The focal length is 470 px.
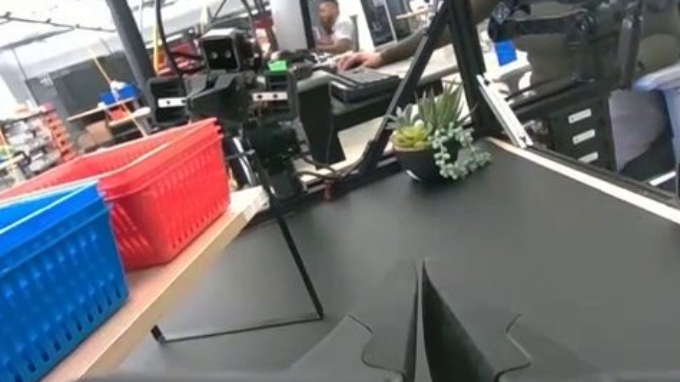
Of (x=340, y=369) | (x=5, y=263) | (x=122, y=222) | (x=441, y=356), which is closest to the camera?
(x=340, y=369)

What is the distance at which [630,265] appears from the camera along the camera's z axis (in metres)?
0.336

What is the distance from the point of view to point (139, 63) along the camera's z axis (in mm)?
1054

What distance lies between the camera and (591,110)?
0.766 meters

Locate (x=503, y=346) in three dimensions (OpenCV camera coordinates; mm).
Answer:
(23, 22, 62)

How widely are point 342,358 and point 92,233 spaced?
25.7cm

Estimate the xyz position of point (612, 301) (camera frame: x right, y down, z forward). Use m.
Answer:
(0.192, 0.078, 0.310)

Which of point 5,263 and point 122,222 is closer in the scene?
point 5,263

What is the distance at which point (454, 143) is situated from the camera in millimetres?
638

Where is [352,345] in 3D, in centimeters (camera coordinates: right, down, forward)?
(0.2, 2.2, 6.4)

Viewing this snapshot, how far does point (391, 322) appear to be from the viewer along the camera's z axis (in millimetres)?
71

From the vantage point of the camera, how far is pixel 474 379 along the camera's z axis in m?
0.063

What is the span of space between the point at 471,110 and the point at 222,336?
51.8cm

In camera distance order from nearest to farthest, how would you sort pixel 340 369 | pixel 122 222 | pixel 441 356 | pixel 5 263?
pixel 340 369 → pixel 441 356 → pixel 5 263 → pixel 122 222

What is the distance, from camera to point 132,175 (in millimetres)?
304

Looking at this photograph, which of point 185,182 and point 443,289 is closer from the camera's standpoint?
point 443,289

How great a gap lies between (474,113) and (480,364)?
2.404 feet

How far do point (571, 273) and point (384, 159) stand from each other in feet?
1.439

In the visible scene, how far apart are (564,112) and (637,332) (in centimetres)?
55.9

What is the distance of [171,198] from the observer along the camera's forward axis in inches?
12.80

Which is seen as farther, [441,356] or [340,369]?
[441,356]

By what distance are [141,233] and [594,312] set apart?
31.1 cm

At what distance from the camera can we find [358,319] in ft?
0.238
